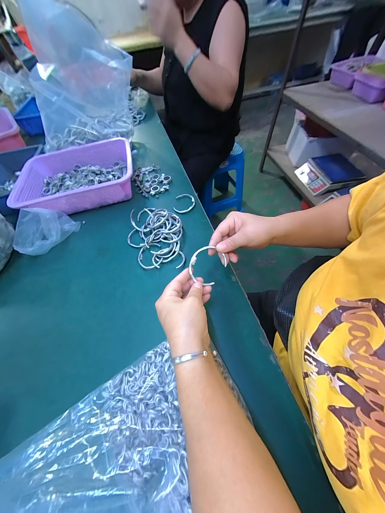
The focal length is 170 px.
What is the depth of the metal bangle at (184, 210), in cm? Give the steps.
Opposite edges: (173, 207), (194, 207)
Actual size: about 5.6 cm
Size in the image = 194 - 173 = 21 px
Depth = focal length * actual size / size in the image = 170 * 5.6 / 21 = 45.3 cm
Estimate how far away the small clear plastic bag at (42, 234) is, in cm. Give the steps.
Opposite edges: (15, 229), (79, 229)
Actual size: about 15.3 cm
Size in the image = 79 - 15 = 64 px
Depth = focal length * actual size / size in the image = 170 * 15.3 / 64 = 40.6 cm
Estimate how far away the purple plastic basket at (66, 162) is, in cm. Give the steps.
Opposite edges: (7, 200), (133, 171)
Actual size: about 37.4 cm
Size in the image = sqrt((133 - 7)^2 + (200 - 171)^2) = 129 px
Depth = focal length * actual size / size in the image = 170 * 37.4 / 129 = 49.3 cm
